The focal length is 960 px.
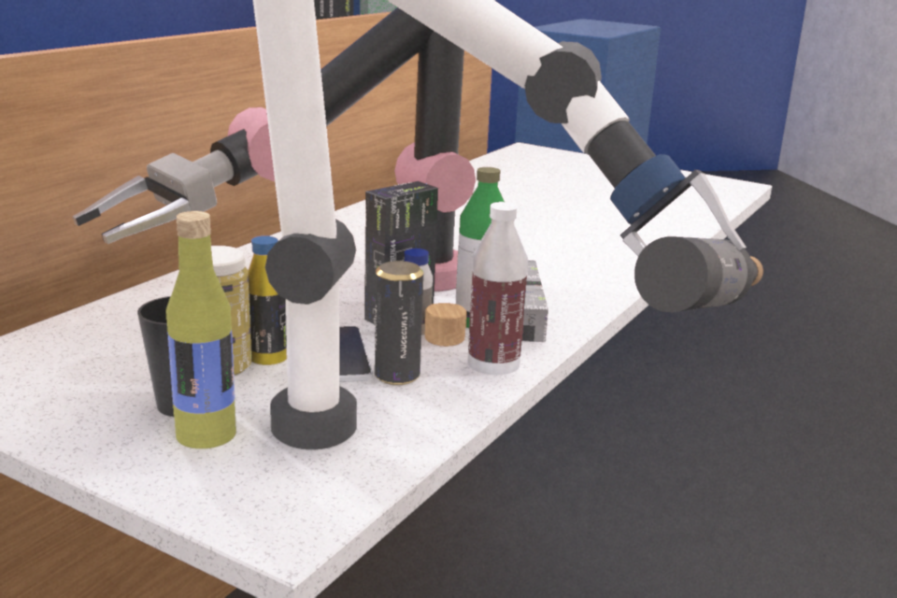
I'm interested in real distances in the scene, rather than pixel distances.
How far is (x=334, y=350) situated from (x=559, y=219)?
2.790 ft

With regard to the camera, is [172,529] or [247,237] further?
[247,237]

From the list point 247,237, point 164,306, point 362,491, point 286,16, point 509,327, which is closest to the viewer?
point 286,16

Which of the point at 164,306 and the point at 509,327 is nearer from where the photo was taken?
the point at 164,306

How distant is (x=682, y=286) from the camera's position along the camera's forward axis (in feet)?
2.464

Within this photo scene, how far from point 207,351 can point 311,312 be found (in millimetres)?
105

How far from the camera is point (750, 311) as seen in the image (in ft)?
10.804

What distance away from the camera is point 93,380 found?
107.7cm

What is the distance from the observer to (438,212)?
1.345 meters

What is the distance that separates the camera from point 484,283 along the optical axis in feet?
3.593

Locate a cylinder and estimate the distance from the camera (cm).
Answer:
(445,324), 118.7 cm

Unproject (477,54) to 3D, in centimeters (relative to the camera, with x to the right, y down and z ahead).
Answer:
(2.7, -22.4, 88.5)

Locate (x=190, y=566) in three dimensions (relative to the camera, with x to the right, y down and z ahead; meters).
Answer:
(-0.462, 0.479, 1.726)

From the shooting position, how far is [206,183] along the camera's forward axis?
1.191 m

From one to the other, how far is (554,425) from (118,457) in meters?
1.689

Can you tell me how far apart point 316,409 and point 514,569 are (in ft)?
3.653

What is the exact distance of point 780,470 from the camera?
2345mm

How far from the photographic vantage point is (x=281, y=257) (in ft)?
2.927
